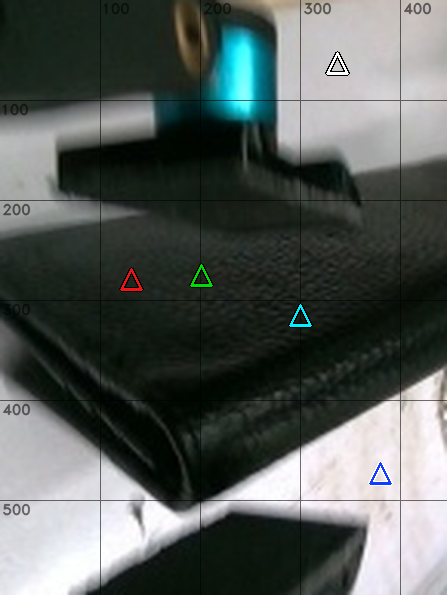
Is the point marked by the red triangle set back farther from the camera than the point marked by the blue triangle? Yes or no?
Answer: no
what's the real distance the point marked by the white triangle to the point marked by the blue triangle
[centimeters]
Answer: Estimated: 16.6 centimetres.
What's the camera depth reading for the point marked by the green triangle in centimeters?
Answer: Around 13.7 centimetres.
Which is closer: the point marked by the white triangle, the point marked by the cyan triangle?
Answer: Looks like the point marked by the cyan triangle.
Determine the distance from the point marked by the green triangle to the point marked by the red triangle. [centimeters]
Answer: Roughly 1.4 centimetres in a straight line.
